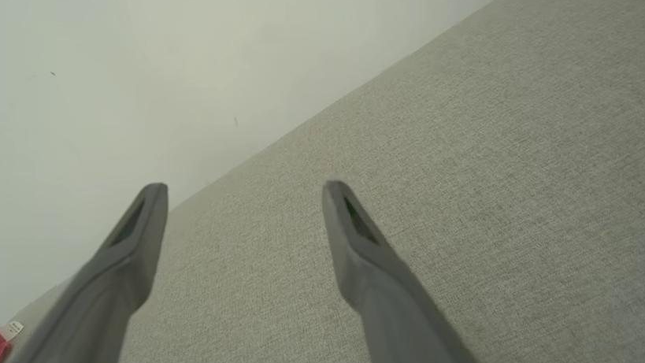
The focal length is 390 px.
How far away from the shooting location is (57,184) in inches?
25.77

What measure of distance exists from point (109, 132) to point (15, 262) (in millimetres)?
412

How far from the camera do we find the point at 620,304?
17.0 cm

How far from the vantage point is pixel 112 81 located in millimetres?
580

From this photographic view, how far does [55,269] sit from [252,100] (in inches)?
23.01

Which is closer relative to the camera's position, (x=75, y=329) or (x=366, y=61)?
(x=75, y=329)

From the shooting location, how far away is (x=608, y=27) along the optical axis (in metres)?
0.293

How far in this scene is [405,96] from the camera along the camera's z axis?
0.376 metres

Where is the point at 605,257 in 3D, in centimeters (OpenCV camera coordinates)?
(12.4, 3.3, 18.5)

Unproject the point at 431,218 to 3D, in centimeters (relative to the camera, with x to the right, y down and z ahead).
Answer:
(6.5, 2.3, 24.7)

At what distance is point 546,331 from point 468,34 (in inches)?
12.32

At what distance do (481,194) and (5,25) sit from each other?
69.0 centimetres

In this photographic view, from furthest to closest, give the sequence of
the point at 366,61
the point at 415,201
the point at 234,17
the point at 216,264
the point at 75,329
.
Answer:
the point at 366,61 > the point at 234,17 > the point at 216,264 > the point at 415,201 > the point at 75,329

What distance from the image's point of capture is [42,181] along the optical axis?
0.647 meters

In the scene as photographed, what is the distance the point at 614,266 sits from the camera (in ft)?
0.593

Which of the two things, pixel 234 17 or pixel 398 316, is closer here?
pixel 398 316

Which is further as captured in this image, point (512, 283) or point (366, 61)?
point (366, 61)

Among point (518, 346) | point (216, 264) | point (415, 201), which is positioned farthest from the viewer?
point (216, 264)

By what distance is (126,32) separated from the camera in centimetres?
54.8

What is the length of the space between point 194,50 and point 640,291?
1.898 ft

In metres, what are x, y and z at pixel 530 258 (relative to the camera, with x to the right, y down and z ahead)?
(0.100, 0.038, 0.201)

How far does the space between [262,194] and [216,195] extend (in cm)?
9.5

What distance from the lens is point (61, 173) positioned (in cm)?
64.5
